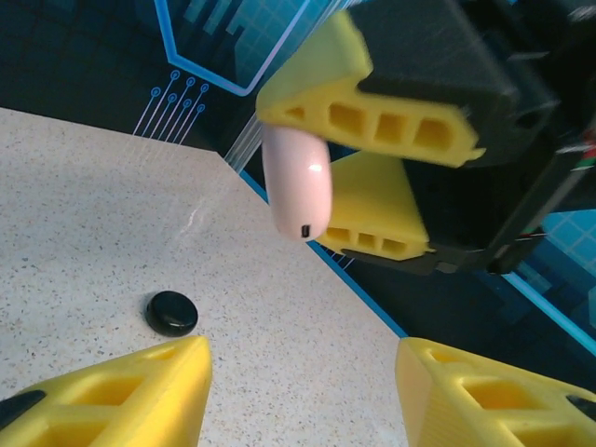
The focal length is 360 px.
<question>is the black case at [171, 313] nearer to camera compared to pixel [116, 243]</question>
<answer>yes</answer>
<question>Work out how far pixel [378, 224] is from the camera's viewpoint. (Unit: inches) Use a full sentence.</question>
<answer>The z-distance from the camera to pixel [378, 224] is 5.7 inches.</answer>
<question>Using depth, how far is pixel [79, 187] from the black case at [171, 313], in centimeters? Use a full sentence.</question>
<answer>Pixel [79, 187] and the black case at [171, 313] are 20.7 centimeters apart.</answer>
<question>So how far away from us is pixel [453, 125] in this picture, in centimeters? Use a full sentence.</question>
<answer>From the viewpoint of this photo, pixel [453, 125] is 9.2 centimeters away.</answer>
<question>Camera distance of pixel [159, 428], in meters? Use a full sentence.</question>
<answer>The distance between the lens and pixel [159, 428] is 0.062 meters.</answer>
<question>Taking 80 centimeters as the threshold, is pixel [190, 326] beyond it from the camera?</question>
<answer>no</answer>
